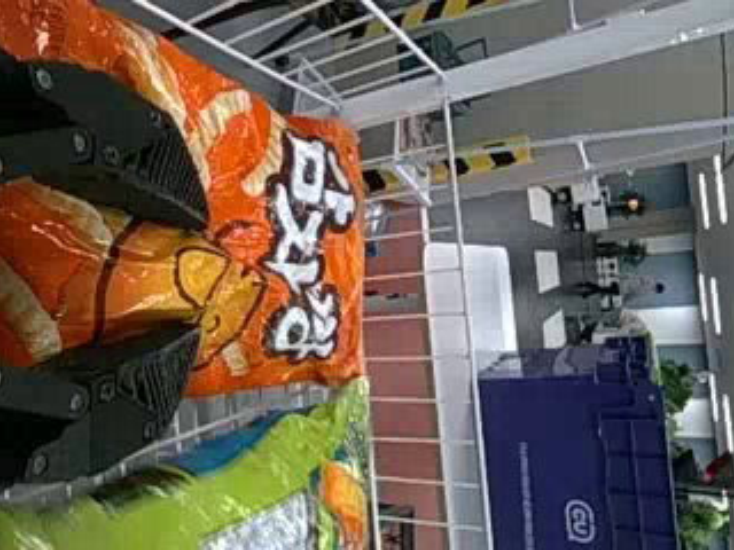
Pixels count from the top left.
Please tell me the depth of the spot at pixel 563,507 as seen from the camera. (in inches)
It's roughly 34 inches from the lens.
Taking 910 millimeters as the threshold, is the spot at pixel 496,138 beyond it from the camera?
Yes.
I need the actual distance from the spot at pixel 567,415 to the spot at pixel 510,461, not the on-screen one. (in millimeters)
Estimated: 145 millimeters.
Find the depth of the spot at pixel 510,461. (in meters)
I'd estimate 0.92 meters.
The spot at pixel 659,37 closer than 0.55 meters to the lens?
Yes.
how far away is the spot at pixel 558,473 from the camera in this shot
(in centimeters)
Roughly 87 centimeters.
